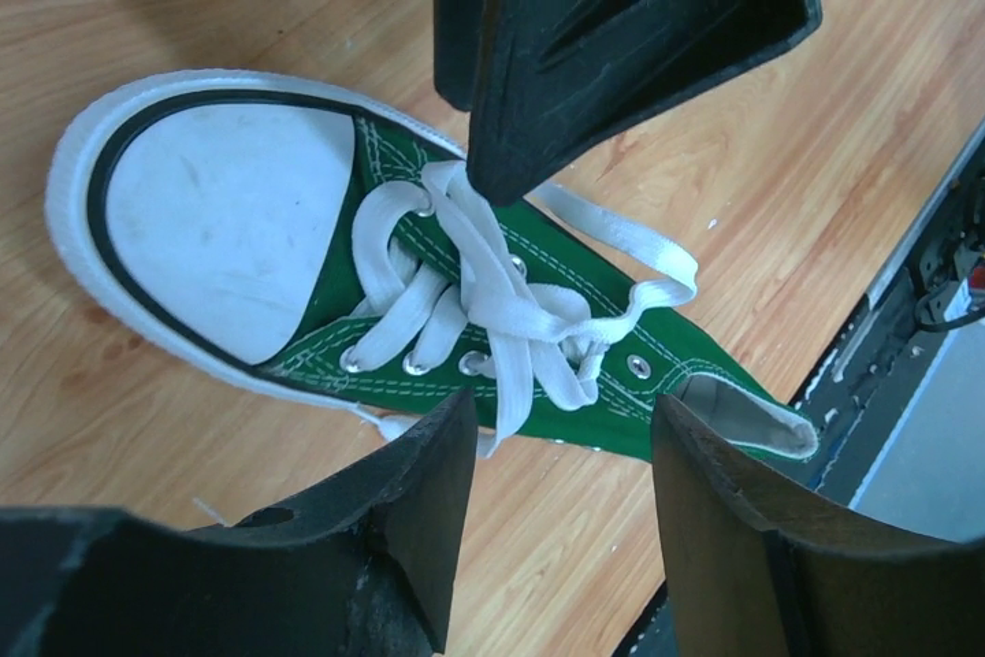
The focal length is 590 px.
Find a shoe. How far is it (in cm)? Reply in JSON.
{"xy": [274, 226], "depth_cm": 14.6}
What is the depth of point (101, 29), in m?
0.15
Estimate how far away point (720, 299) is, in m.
0.32
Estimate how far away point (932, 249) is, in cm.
43.1
